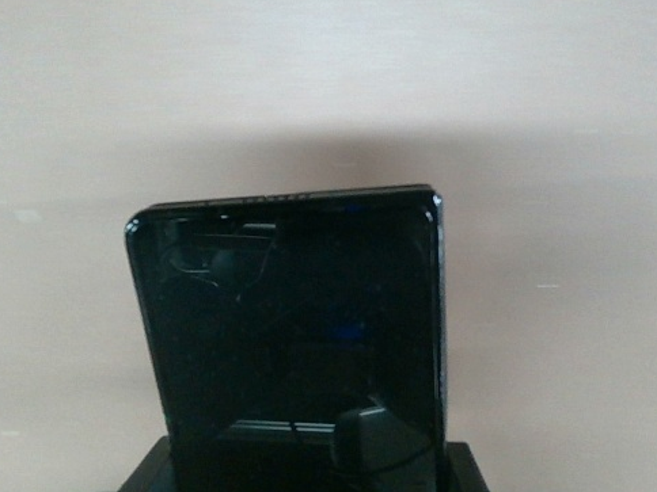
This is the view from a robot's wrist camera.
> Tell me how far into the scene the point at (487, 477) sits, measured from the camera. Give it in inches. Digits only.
9.3
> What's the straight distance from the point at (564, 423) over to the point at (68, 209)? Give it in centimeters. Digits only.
23.0
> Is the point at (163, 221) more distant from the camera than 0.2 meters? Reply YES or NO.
NO.
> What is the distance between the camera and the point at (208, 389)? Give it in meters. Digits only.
0.126
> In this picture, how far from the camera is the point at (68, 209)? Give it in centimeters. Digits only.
21.7
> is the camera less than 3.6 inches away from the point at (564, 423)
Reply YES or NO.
NO.
